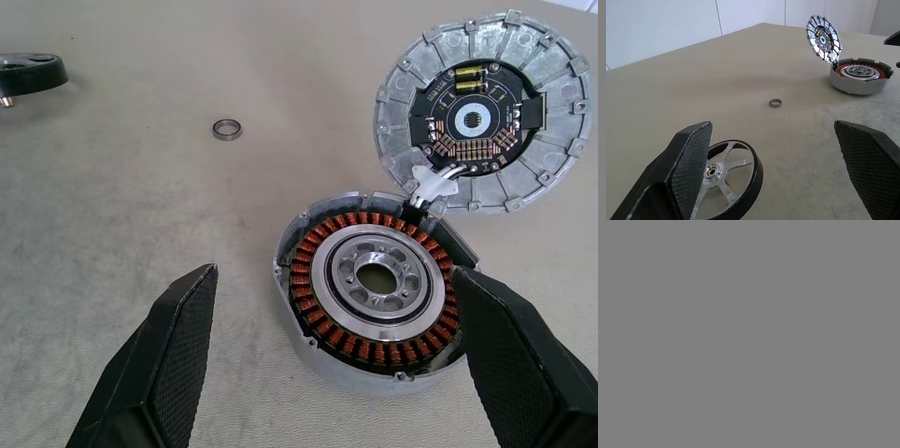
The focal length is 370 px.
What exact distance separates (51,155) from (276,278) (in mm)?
176

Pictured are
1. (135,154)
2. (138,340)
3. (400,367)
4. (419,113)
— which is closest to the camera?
(138,340)

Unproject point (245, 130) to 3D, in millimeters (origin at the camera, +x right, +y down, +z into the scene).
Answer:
(-33, -65, 258)

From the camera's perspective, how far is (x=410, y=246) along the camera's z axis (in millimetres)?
163

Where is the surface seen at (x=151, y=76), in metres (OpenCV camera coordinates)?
(-0.117, -0.122, 0.301)

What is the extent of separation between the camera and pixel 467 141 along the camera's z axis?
164 mm

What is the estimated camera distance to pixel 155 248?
0.18 metres

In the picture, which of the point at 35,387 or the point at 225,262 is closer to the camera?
the point at 35,387

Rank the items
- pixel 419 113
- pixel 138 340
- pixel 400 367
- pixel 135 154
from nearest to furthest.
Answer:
1. pixel 138 340
2. pixel 400 367
3. pixel 419 113
4. pixel 135 154

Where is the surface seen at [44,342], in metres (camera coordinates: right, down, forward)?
(-0.101, 0.048, 0.147)

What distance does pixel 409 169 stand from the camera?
17.3 cm

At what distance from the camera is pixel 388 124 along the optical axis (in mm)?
172

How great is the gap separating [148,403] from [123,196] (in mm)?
169

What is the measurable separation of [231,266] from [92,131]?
0.489 ft

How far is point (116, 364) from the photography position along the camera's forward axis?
0.07 metres

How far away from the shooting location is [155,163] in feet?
0.74

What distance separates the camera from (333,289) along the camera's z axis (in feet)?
0.48

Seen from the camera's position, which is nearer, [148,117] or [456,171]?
[456,171]

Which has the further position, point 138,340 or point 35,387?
point 35,387

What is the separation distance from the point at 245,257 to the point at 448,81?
12.5cm

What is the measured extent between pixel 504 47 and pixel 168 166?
0.18 meters

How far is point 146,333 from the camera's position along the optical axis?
72 mm
